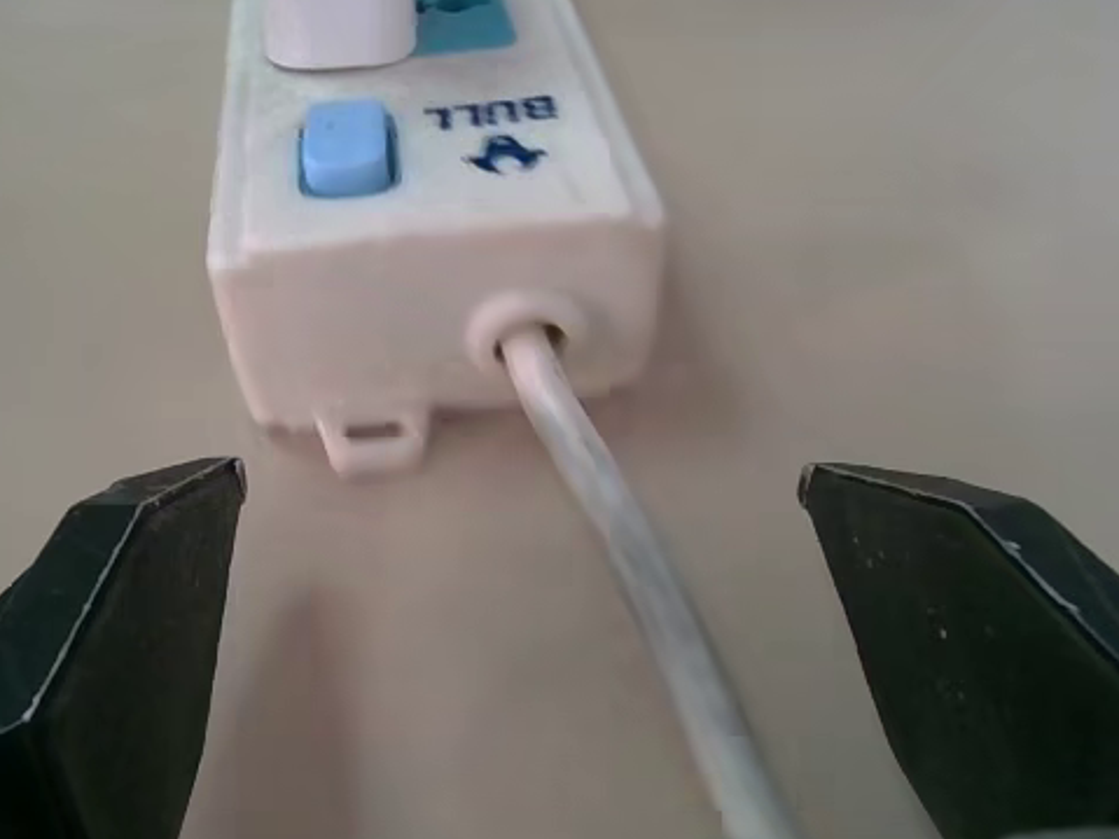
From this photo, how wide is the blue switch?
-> 0.012 m
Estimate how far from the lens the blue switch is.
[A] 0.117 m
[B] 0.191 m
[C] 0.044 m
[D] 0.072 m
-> [A]
